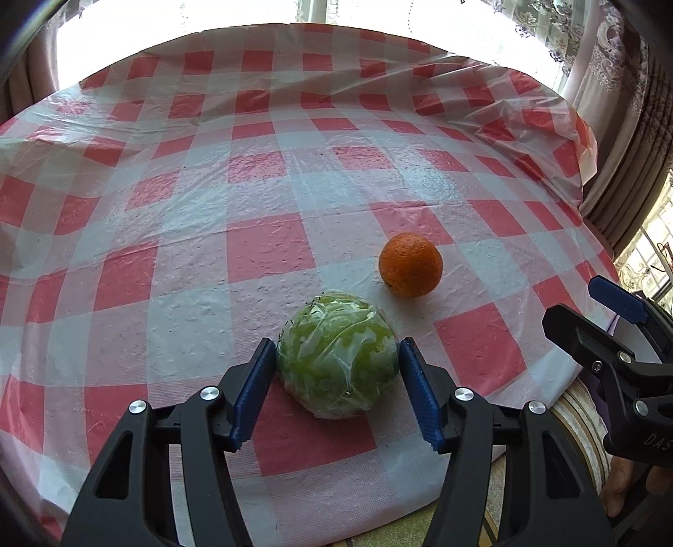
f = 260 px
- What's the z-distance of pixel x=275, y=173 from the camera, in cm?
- 22.4 cm or so.
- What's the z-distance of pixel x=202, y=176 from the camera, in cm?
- 21.6 cm or so.
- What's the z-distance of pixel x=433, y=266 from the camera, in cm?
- 13.4 cm or so.
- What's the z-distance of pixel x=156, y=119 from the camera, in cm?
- 27.2 cm or so.
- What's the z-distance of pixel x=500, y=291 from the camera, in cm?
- 16.8 cm or so.
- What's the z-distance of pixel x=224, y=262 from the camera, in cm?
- 15.9 cm or so.
